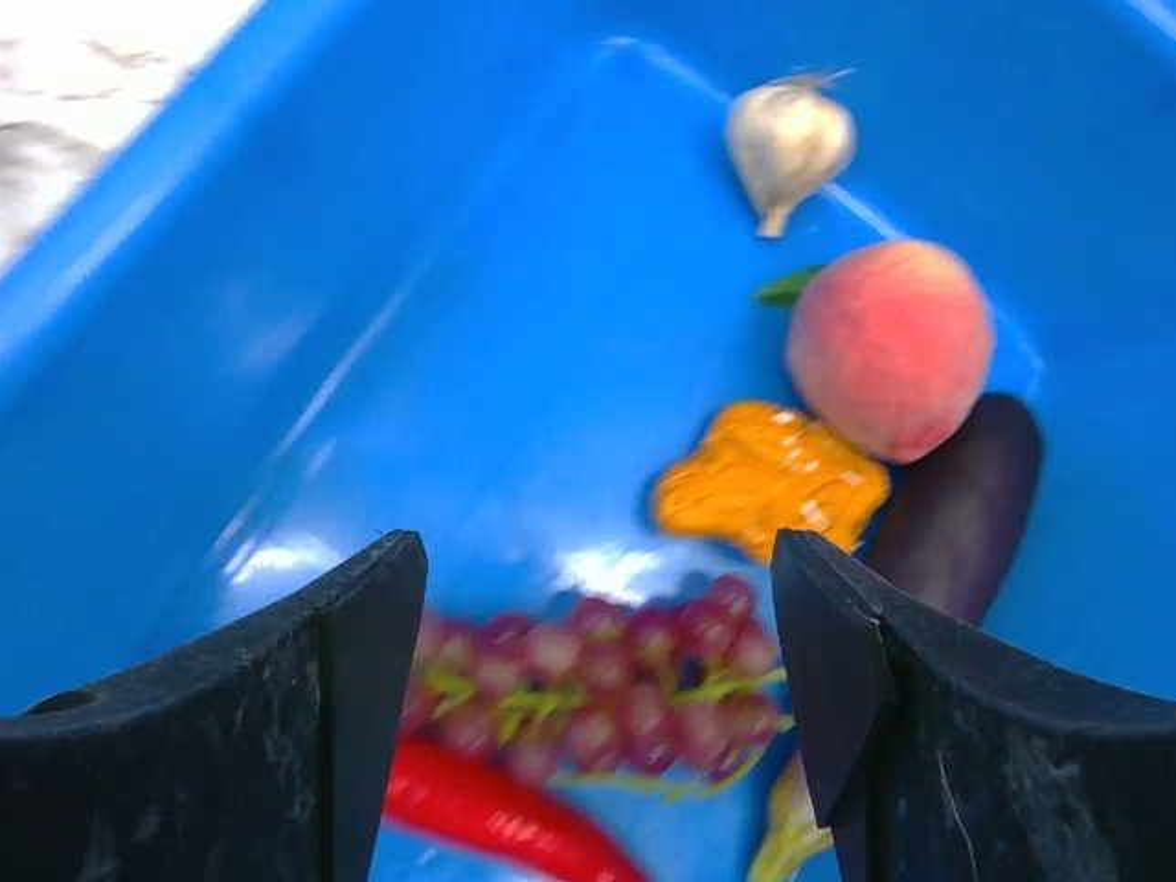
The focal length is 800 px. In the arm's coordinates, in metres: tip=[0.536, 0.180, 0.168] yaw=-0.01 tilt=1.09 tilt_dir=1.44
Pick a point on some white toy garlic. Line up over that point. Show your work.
White toy garlic: pixel (789, 127)
Where the gripper would land: (520, 573)
Offset right in the image: about 0.088 m
Offset up in the image: about 0.159 m
Image right, in the arm's axes = (cos(yaw), sin(yaw)) = (cos(-0.01), sin(-0.01)) = (1.000, -0.010)
Image up, in the arm's axes = (-sin(yaw), cos(yaw)) = (0.010, 1.000)
Move = offset right * image right + offset up * image up = 0.088 * (1.000, -0.010) + 0.159 * (0.010, 1.000) = (0.090, 0.158) m
New position = tip + move = (0.536, 0.180) + (0.090, 0.158) = (0.626, 0.338) m
Length of the move = sqrt(0.090^2 + 0.158^2) = 0.182 m
Lined up before moving (within 0.02 m)? 0.182 >= 0.02, so no
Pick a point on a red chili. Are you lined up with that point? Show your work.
Red chili: pixel (454, 798)
Where the gripper would land: (520, 573)
Offset right in the image: about -0.021 m
Offset up in the image: about -0.068 m
Image right, in the arm's axes = (cos(yaw), sin(yaw)) = (cos(-0.01), sin(-0.01)) = (1.000, -0.010)
Image up, in the arm's axes = (-sin(yaw), cos(yaw)) = (0.010, 1.000)
Move = offset right * image right + offset up * image up = -0.021 * (1.000, -0.010) + (-0.068) * (0.010, 1.000) = (-0.022, -0.068) m
New position = tip + move = (0.536, 0.180) + (-0.022, -0.068) = (0.514, 0.112) m
Length of the move = sqrt((-0.022)^2 + (-0.068)^2) = 0.071 m
Lined up (within 0.02 m)? 0.071 >= 0.02, so no
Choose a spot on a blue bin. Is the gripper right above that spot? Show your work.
Blue bin: pixel (379, 313)
Where the gripper would land: (520, 573)
Offset right in the image: about -0.053 m
Offset up in the image: about 0.090 m
Image right, in the arm's axes = (cos(yaw), sin(yaw)) = (cos(-0.01), sin(-0.01)) = (1.000, -0.010)
Image up, in the arm's axes = (-sin(yaw), cos(yaw)) = (0.010, 1.000)
Move = offset right * image right + offset up * image up = -0.053 * (1.000, -0.010) + 0.090 * (0.010, 1.000) = (-0.052, 0.091) m
New position = tip + move = (0.536, 0.180) + (-0.052, 0.091) = (0.484, 0.271) m
Length of the move = sqrt((-0.052)^2 + 0.091^2) = 0.105 m
Lined up (within 0.02 m)? 0.105 >= 0.02, so no
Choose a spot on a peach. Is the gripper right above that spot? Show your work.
Peach: pixel (892, 316)
Where the gripper would land: (520, 573)
Offset right in the image: about 0.113 m
Offset up in the image: about 0.082 m
Image right, in the arm's axes = (cos(yaw), sin(yaw)) = (cos(-0.01), sin(-0.01)) = (1.000, -0.010)
Image up, in the arm's axes = (-sin(yaw), cos(yaw)) = (0.010, 1.000)
Move = offset right * image right + offset up * image up = 0.113 * (1.000, -0.010) + 0.082 * (0.010, 1.000) = (0.114, 0.081) m
New position = tip + move = (0.536, 0.180) + (0.114, 0.081) = (0.650, 0.261) m
Length of the move = sqrt(0.114^2 + 0.081^2) = 0.140 m
Lined up (within 0.02 m)? 0.140 >= 0.02, so no
